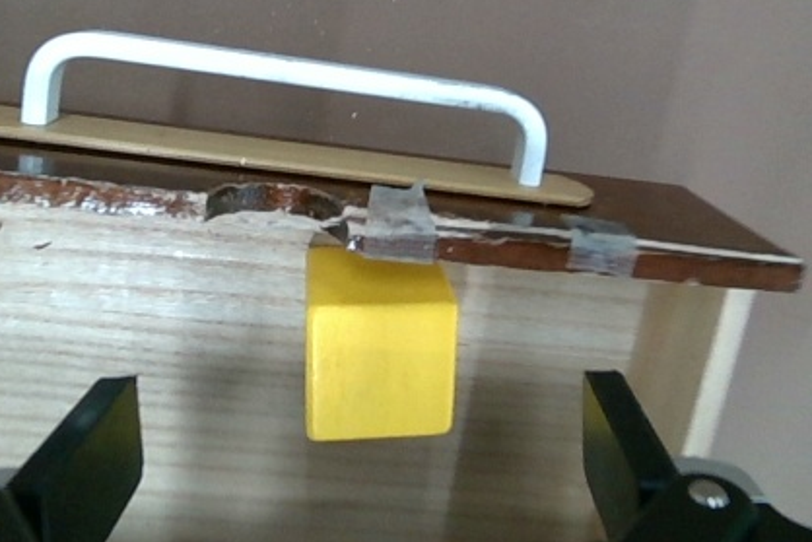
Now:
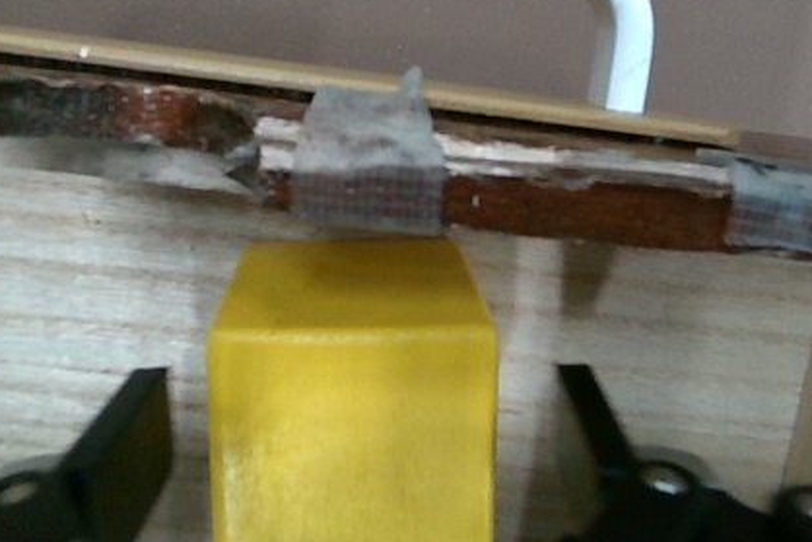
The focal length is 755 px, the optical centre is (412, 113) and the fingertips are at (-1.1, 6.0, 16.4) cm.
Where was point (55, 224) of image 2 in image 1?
[191, 236]
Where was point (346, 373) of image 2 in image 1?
[379, 327]
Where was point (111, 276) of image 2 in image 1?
[225, 267]
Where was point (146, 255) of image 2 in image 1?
[246, 254]
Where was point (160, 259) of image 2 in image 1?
[254, 256]
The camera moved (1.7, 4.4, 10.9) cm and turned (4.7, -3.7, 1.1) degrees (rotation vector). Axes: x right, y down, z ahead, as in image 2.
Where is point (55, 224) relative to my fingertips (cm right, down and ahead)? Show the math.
Same point in image 1: (191, 236)
Lens distortion: small
With the camera's turn undone = (191, 236) rotated by (-4.7, 3.7, -1.1) degrees = (243, 302)
Shift in x = 243 - 55 = 188 px
Pixels from centre = 243 - 412 = -169 px
Depth = (focal length * move right - pixels from centre * move ahead) / shift = (755 * 1.7 - (-169) * 10.9) / 188 = (1283.5 - (-1842.1)) / 188 = 3125.6 / 188 = 16.6 cm
Right of the camera = (x - centre x) * depth / focal length = (55 - 412) * 16.6 / 755 = -7.8 cm
Down from the camera = (y - centre y) * depth / focal length = (224 - 113) * 16.6 / 755 = 2.4 cm
Offset = (right, down, depth) - fingertips = (-7.8, 2.4, 16.6) - (-1.1, 6.0, 16.4) = (-6.7, -3.6, 0.2) cm
Would the fingertips close on that exact spot? no
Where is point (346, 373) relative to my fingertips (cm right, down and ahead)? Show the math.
Same point in image 1: (379, 327)
Lens distortion: small
With the camera's turn undone = (379, 327) rotated by (-4.7, 3.7, -1.1) degrees = (432, 396)
Shift in x = 432 - 346 = 86 px
Pixels from centre = 432 - 412 = 20 px
Depth = (focal length * move right - pixels from centre * move ahead) / shift = (755 * 1.7 - 20 * 10.9) / 86 = (1283.5 - 218) / 86 = 1065.5 / 86 = 12.4 cm
Right of the camera = (x - centre x) * depth / focal length = (346 - 412) * 12.4 / 755 = -1.1 cm
Down from the camera = (y - centre y) * depth / focal length = (373 - 113) * 12.4 / 755 = 4.3 cm
Offset = (right, down, depth) - fingertips = (-1.1, 4.3, 12.4) - (-1.1, 6.0, 16.4) = (0.0, -1.7, -4.0) cm
Would the fingertips close on that exact spot? no
